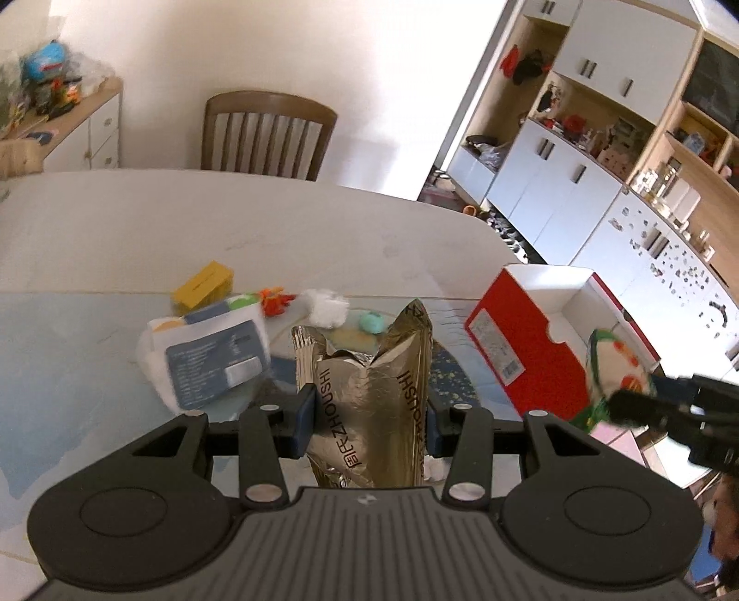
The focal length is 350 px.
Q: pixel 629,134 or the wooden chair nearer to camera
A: Closer: the wooden chair
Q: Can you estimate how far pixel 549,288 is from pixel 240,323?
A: That's roughly 44.4 centimeters.
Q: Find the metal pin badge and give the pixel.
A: The camera can't see the metal pin badge from here.
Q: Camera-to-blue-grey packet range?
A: The depth is 24.5 centimeters.
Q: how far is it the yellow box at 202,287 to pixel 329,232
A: Around 23.2 centimeters, point to point.
